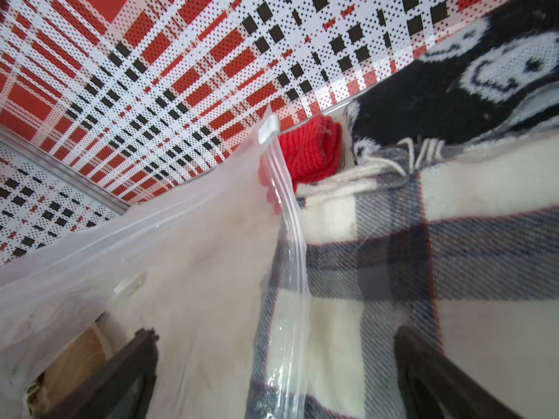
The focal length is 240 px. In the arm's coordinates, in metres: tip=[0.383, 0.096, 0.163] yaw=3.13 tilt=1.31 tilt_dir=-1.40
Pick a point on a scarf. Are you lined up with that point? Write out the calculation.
Scarf: pixel (485, 231)
Where the gripper would land, going straight down: (364, 399)
Gap right in the picture ≈ 0.101 m
Gap up in the picture ≈ 0.063 m
Picture right, in the arm's axes = (cos(yaw), sin(yaw)) = (cos(3.13), sin(3.13)) = (-1.000, 0.012)
Picture up, in the arm's axes = (-sin(yaw), cos(yaw)) = (-0.012, -1.000)
Move = gap right · picture right + gap up · picture up = 0.101 · (-1.000, 0.012) + 0.063 · (-0.012, -1.000) = (-0.102, -0.062) m
Target = tip + move = (0.383, 0.096) + (-0.102, -0.062) = (0.281, 0.034) m
Distance to move = √((-0.102)² + (-0.062)²) = 0.119 m
Lined up (within 0.02 m)? 0.119 ≥ 0.02, so no
